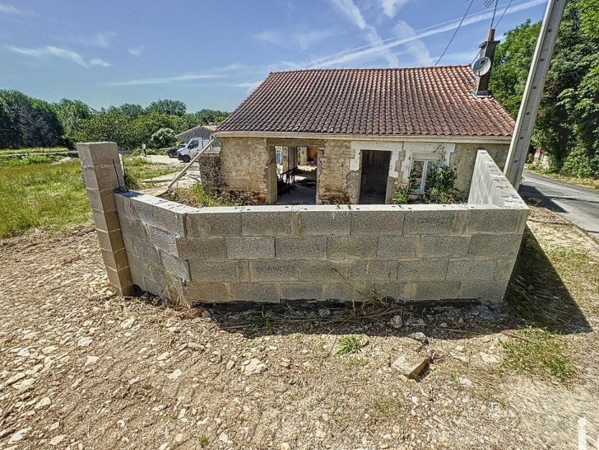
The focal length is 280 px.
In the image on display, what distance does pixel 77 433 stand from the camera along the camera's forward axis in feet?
7.04

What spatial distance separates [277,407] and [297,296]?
1278 millimetres

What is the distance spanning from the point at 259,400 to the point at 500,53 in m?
36.8

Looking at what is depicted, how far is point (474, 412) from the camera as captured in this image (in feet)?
7.32

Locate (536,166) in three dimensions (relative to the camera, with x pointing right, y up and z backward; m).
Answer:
(17.14, 4.28, -20.18)

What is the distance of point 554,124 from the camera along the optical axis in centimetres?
1740

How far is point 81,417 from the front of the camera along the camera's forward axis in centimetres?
226

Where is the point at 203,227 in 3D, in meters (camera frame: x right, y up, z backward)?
(-1.08, -0.03, -3.11)

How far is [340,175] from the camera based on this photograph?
861 centimetres

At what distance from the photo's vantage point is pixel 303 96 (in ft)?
34.7

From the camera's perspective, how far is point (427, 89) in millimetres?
9883

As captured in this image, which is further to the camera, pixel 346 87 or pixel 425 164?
pixel 346 87

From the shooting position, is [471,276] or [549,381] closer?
[549,381]

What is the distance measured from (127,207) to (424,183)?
7525 millimetres

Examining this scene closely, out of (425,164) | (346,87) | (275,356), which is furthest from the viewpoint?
(346,87)

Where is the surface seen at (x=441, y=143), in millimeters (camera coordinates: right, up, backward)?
(3915, 2244, -7677)

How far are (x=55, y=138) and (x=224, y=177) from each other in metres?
60.7

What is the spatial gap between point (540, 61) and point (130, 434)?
783 centimetres

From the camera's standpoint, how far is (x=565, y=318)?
3350mm

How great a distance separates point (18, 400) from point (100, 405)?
2.58 ft

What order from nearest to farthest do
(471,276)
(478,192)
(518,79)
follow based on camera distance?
(471,276) → (478,192) → (518,79)

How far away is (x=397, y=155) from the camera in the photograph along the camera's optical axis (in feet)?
26.5

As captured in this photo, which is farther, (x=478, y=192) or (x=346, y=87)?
(x=346, y=87)
